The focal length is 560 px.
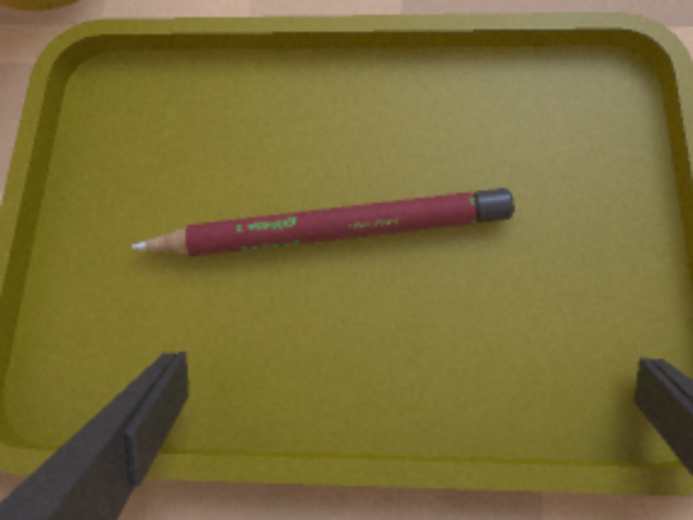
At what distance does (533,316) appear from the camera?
13.3cm

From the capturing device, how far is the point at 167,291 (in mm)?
142

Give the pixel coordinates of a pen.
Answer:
(337, 223)

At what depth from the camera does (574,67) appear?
0.14 meters

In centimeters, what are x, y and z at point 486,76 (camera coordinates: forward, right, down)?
(14.6, 3.8, -5.0)

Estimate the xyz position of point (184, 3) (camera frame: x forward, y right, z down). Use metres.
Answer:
(0.162, -0.048, -0.077)

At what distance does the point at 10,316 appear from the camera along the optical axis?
0.14 meters

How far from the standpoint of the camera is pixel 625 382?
128 millimetres

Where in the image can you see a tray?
[362, 311]

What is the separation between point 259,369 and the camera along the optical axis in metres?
0.14

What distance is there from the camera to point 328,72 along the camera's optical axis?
150mm

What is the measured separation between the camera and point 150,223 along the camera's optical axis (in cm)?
14.6
